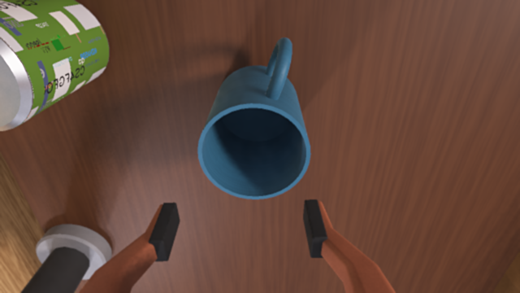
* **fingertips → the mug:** 152 mm.
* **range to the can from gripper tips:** 159 mm.
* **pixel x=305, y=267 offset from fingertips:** Right: 77 mm, then down: 251 mm, then forward: 148 mm.
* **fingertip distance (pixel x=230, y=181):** 81 mm.
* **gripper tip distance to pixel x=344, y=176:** 205 mm.
